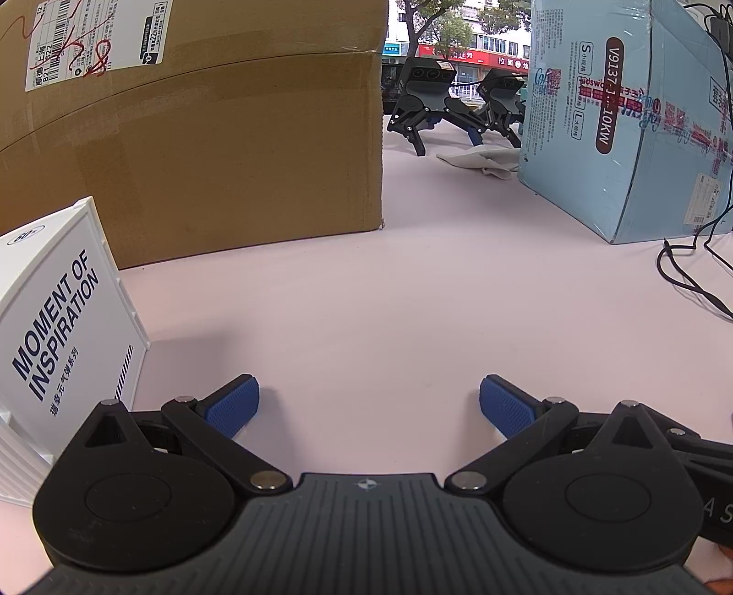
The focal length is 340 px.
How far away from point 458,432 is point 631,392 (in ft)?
0.343

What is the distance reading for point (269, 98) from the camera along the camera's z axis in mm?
185

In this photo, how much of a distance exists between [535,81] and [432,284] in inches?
11.65

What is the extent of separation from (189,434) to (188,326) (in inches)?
5.02

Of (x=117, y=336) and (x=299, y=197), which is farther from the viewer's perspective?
(x=299, y=197)

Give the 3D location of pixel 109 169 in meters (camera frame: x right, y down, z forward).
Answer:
(-0.183, -0.092, 0.180)

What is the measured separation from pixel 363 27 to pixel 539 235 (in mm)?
222

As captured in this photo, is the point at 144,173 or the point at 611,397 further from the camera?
the point at 144,173

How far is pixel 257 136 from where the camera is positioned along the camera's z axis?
0.200m

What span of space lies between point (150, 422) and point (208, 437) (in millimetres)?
25

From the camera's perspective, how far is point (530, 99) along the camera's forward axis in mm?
322

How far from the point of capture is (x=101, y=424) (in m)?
0.070

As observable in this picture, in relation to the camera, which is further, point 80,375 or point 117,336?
point 117,336

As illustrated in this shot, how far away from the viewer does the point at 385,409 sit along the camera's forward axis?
5.66 inches

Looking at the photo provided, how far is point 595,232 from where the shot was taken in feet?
0.939

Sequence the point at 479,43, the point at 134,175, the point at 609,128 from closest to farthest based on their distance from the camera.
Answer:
the point at 134,175 < the point at 609,128 < the point at 479,43

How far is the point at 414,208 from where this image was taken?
1.019 feet

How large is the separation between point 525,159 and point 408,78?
9.63 inches

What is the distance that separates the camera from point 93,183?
0.181 metres

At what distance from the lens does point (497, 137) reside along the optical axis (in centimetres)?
56.0

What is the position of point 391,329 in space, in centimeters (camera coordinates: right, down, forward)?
(1.3, 1.6, 18.3)

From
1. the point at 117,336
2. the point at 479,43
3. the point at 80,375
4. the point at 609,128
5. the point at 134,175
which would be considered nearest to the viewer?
the point at 80,375

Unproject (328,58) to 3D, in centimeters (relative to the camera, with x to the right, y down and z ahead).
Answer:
(-2.4, -15.0, 17.6)
